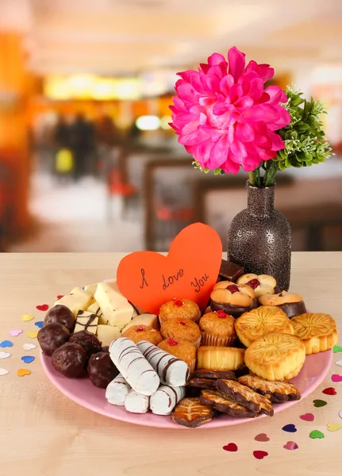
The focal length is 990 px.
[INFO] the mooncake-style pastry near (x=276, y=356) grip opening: 5.9 centimeters
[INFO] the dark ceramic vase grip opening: 7.6 centimeters
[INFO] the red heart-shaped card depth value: 112.3 centimeters
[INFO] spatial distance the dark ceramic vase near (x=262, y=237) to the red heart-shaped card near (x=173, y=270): 12.0 centimeters
